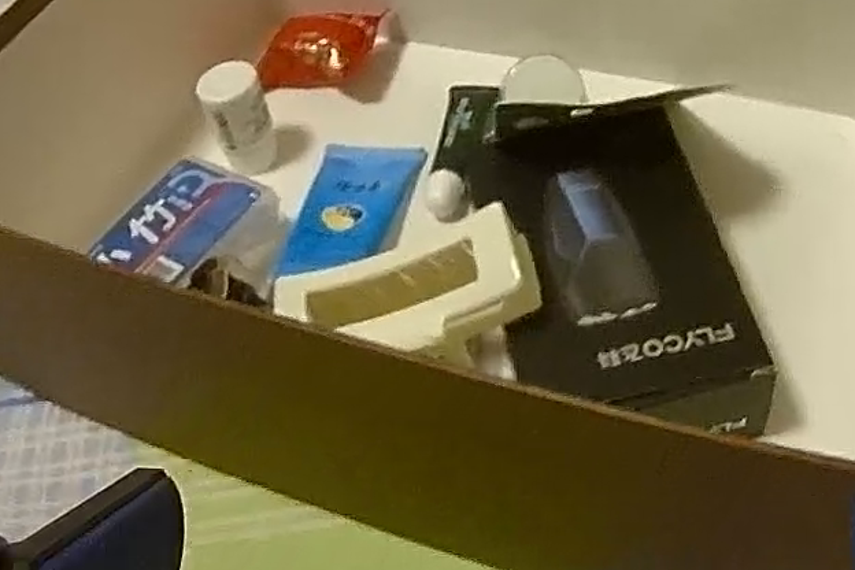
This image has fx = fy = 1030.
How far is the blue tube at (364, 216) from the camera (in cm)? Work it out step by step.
Actual size ≈ 4.4 cm
Edges: (305, 196), (400, 229)
Apparent size = √((400 − 305)² + (229 − 196)²) = 101 px
Distance = focal length × actual size ÷ apparent size = 1030 × 4.4 ÷ 101 = 44.9 cm
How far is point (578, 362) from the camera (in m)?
0.32
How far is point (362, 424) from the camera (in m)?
0.27
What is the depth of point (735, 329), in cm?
31.9
